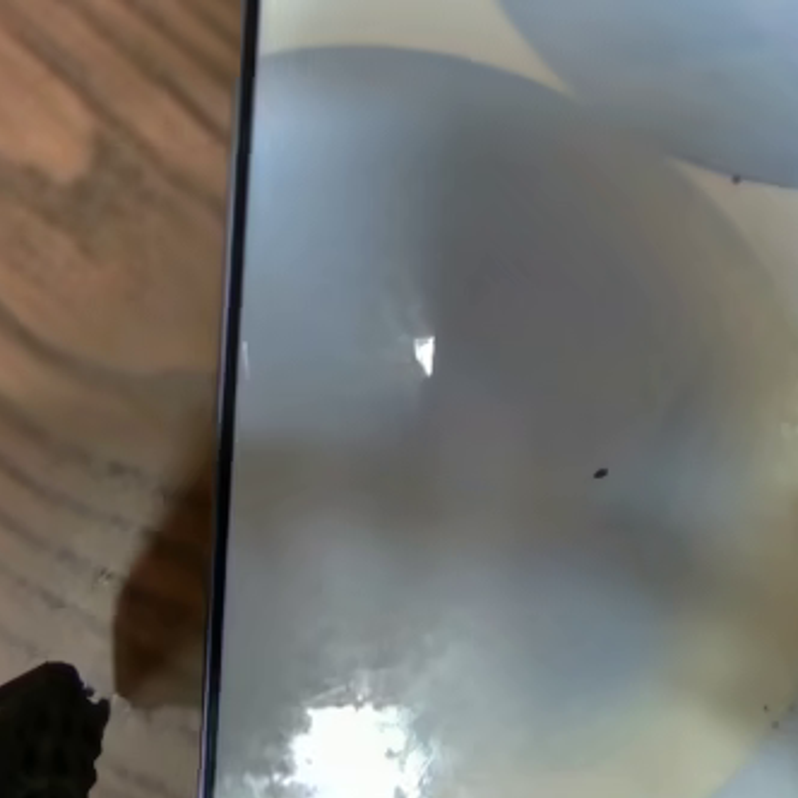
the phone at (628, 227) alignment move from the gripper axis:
0.6 inches to the right; 2.2 inches up
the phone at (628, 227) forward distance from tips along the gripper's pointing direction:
0.3 inches
